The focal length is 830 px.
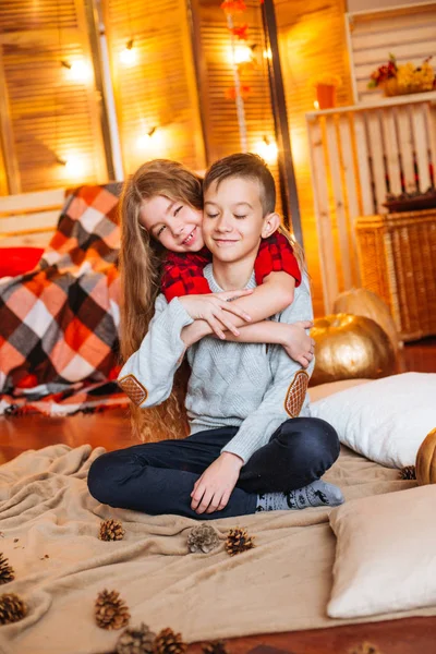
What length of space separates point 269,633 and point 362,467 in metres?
0.76

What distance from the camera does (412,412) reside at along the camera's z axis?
5.75ft

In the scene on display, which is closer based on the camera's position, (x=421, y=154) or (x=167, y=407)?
(x=167, y=407)

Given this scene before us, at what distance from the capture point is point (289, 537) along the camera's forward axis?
135 cm

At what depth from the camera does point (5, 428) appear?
9.64 feet

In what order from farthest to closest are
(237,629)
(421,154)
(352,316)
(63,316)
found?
(421,154) → (63,316) → (352,316) → (237,629)

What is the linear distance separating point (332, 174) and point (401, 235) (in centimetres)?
85

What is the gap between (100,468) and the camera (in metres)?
1.54

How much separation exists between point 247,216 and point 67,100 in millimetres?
3964

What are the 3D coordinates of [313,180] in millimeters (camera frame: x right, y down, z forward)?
(512, -786, 4441)

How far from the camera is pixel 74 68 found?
517 centimetres

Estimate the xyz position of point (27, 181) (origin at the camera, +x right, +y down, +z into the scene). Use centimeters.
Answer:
(-120, -92, 523)

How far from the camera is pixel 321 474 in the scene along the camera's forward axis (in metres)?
1.50

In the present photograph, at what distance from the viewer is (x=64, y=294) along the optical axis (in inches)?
136

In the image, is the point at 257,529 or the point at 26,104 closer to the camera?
the point at 257,529

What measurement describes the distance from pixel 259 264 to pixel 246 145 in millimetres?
3552

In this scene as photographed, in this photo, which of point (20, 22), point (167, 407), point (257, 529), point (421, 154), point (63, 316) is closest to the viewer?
point (257, 529)

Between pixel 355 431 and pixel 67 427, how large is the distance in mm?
1283

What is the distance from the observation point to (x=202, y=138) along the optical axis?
16.4ft

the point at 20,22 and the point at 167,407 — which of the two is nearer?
the point at 167,407

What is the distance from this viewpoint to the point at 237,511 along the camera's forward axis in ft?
4.99

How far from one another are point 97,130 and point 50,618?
4389 mm

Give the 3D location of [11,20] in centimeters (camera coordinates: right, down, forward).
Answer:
(-129, -191, 516)
